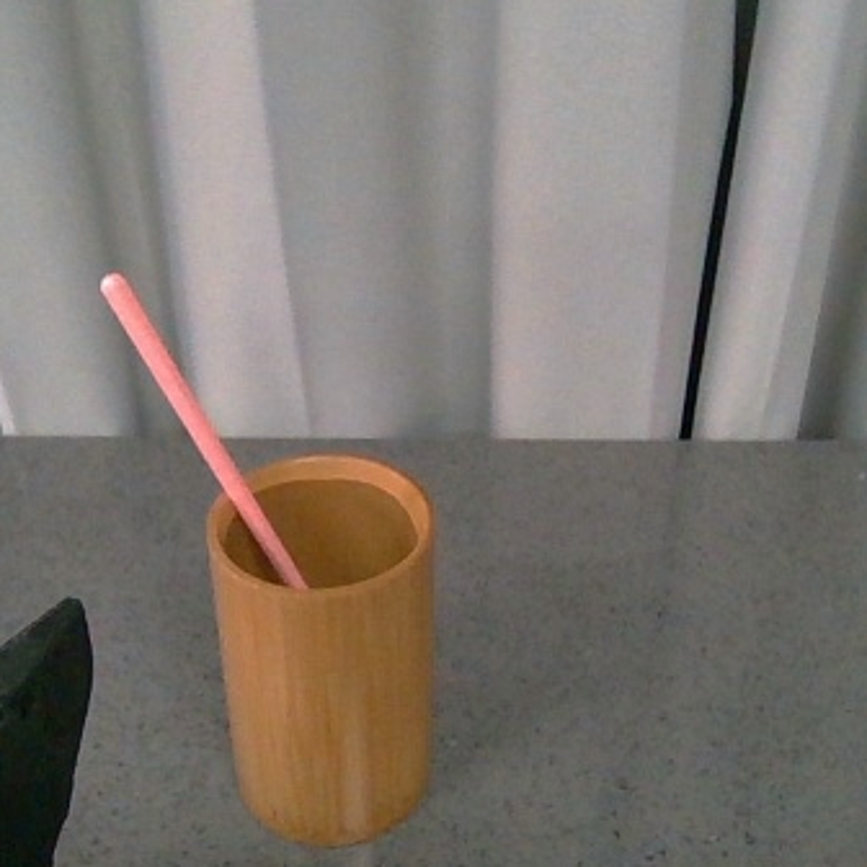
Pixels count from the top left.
* **breadth of the holder:** 7.3 cm.
* **the holder longest dimension:** 14.6 cm.
